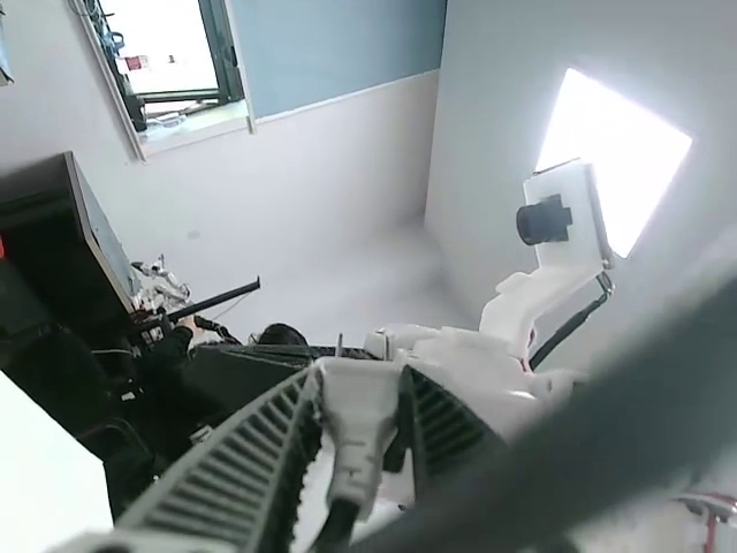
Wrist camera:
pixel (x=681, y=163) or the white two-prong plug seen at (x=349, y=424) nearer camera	the white two-prong plug seen at (x=349, y=424)
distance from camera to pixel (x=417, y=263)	2.791 m
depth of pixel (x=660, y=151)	1.072 m
